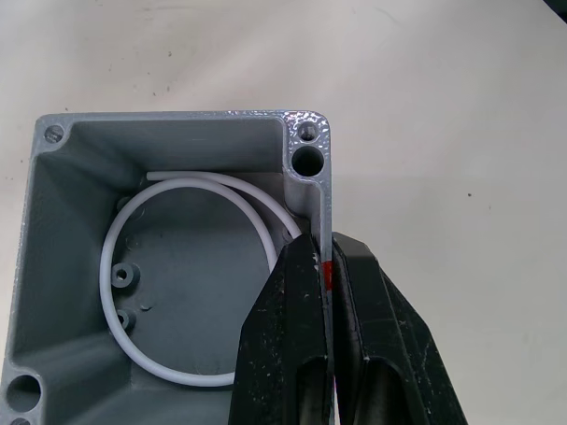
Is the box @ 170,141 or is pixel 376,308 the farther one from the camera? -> The box @ 170,141
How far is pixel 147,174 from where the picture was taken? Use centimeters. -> 11.6 cm
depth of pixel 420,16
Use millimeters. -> 152 mm
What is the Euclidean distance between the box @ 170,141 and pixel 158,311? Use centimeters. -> 5.2 cm
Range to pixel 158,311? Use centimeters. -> 11.2 cm
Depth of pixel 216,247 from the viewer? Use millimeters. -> 114 mm
